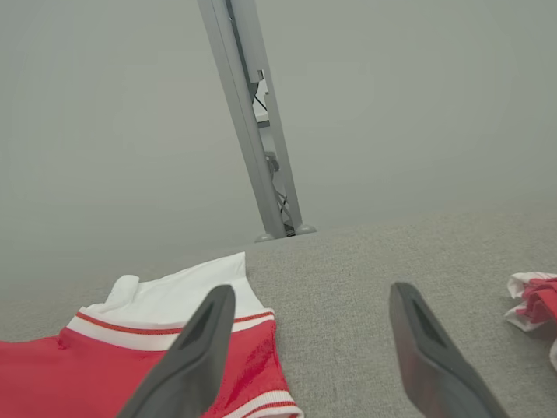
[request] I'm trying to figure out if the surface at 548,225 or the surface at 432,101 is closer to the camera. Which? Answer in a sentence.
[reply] Depth-wise, of the surface at 548,225 and the surface at 432,101, the nearer is the surface at 548,225.
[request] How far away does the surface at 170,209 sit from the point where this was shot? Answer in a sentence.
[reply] The surface at 170,209 appears at a camera distance of 69 cm.
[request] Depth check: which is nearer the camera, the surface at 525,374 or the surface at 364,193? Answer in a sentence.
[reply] Of the surface at 525,374 and the surface at 364,193, the lower depth value goes to the surface at 525,374.
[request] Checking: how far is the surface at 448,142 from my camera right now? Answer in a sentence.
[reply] The estimated depth of the surface at 448,142 from the camera is 63 cm.
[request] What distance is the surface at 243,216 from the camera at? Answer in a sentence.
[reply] The surface at 243,216 lies at roughly 70 cm from the camera.
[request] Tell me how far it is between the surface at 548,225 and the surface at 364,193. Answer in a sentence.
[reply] A straight line from the surface at 548,225 to the surface at 364,193 would be 38 cm long.
